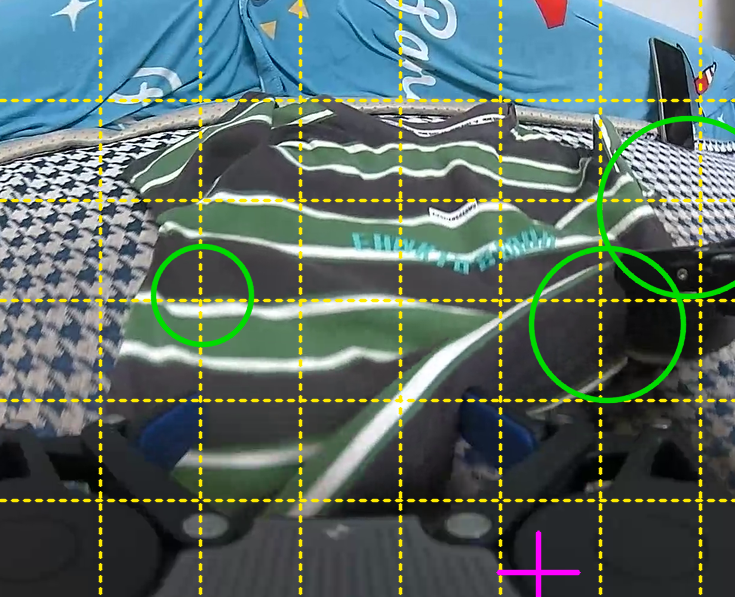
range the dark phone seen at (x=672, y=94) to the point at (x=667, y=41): 98mm.
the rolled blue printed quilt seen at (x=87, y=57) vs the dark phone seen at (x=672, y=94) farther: The dark phone.
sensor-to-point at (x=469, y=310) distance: 237mm.
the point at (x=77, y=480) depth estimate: 74mm.
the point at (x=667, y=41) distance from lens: 479mm.
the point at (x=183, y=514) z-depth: 60mm.
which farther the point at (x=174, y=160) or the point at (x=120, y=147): The point at (x=120, y=147).
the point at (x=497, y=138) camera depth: 365mm.
